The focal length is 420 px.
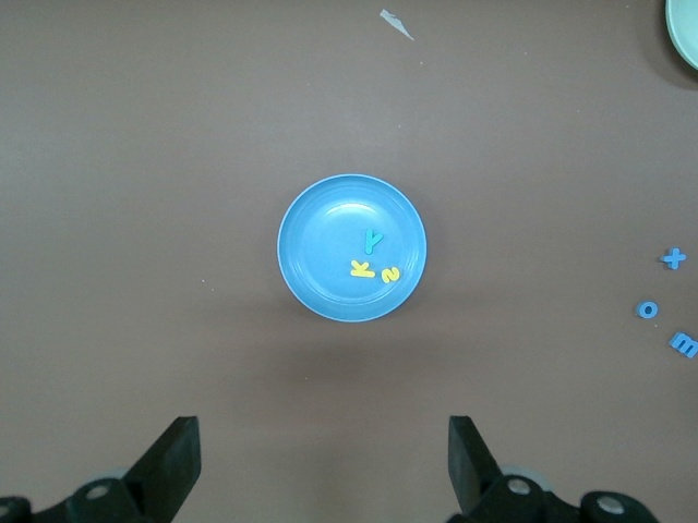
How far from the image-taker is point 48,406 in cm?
62.5

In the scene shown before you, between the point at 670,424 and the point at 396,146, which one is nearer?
the point at 396,146

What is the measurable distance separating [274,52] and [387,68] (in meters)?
0.15

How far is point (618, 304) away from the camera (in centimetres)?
59.3

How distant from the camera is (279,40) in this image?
0.54 meters

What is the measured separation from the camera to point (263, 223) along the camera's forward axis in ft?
1.90

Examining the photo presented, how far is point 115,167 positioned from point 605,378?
75.4 centimetres

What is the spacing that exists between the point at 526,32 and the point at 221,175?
0.44m

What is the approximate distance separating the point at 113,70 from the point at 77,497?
0.60 meters

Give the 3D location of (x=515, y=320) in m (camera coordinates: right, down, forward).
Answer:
(0.231, 0.078, 0.598)

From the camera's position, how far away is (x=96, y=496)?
0.10 metres

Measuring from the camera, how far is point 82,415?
2.056ft

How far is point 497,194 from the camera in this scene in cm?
57.1

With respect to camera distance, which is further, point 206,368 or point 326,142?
point 206,368

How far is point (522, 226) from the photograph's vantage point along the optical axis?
0.58 meters

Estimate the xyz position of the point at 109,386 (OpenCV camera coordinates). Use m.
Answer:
(-0.358, 0.177, 0.619)

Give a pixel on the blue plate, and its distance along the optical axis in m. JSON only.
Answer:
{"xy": [316, 218], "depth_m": 0.569}
